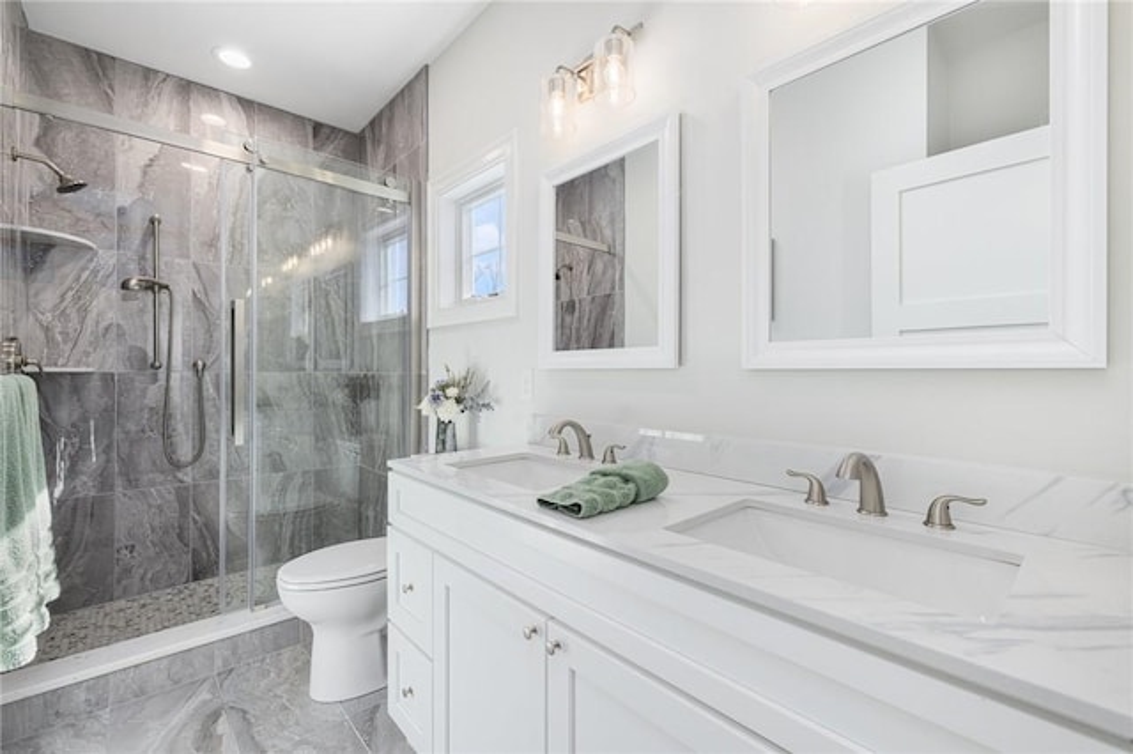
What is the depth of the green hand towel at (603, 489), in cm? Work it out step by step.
Endpoints: (542, 507), (665, 472)
Actual size ≈ 25.7 cm
Size in the image = √((665 − 542)² + (507 − 472)²) = 128 px
Focal length ≈ 510 px
Distance = focal length × actual size / size in the image = 510 × 25.7 / 128 = 102.4 cm
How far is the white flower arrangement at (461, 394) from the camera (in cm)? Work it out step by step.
Endpoints: (418, 405), (495, 405)
Actual size ≈ 31.3 cm
Size in the image = 495 − 418 = 77 px
Distance = focal length × actual size / size in the image = 510 × 31.3 / 77 = 207.3 cm
